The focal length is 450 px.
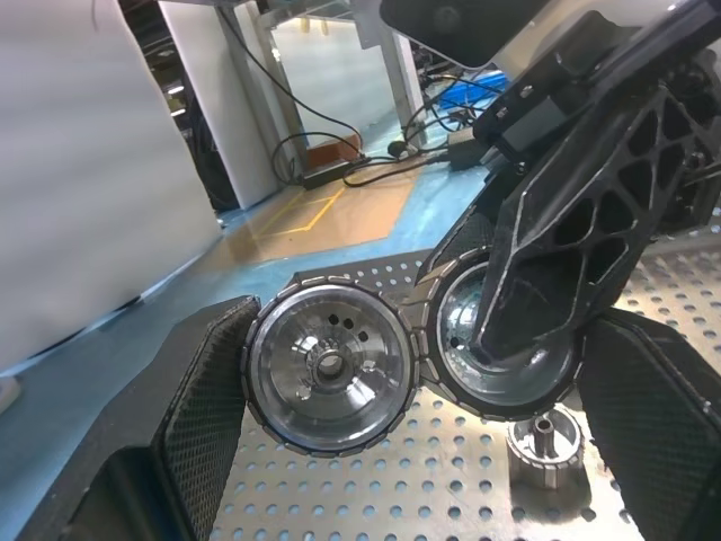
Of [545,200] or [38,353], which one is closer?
[545,200]

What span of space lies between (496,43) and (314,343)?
0.342 ft

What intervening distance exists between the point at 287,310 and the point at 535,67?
0.084 m

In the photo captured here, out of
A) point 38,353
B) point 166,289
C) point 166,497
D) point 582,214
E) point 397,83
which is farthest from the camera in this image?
point 397,83

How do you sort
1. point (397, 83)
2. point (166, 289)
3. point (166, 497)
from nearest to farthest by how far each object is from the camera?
point (166, 497) < point (166, 289) < point (397, 83)

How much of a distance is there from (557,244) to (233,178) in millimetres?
899

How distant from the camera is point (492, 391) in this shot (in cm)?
9.0

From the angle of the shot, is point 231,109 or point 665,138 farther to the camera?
point 231,109

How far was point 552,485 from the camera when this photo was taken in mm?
195

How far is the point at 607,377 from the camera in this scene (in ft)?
0.272

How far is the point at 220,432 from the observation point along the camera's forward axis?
78 mm

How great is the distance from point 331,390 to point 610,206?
66 millimetres

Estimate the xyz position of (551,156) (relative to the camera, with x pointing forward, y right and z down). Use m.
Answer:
(0.094, 0.041, -0.025)

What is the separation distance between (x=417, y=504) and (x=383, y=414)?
14.9 cm

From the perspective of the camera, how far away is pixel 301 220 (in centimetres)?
74.3

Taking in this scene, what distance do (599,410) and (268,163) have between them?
99.8cm

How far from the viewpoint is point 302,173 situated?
99.7 cm

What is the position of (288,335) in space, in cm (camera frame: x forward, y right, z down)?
(9.2, -1.5, 1.3)

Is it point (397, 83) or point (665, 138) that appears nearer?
point (665, 138)

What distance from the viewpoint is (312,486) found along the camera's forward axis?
0.243 meters

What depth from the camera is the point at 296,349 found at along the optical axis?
0.093 metres

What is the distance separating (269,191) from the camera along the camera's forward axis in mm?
1010

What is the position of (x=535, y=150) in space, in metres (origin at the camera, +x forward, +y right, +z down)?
(0.123, 0.049, -0.034)
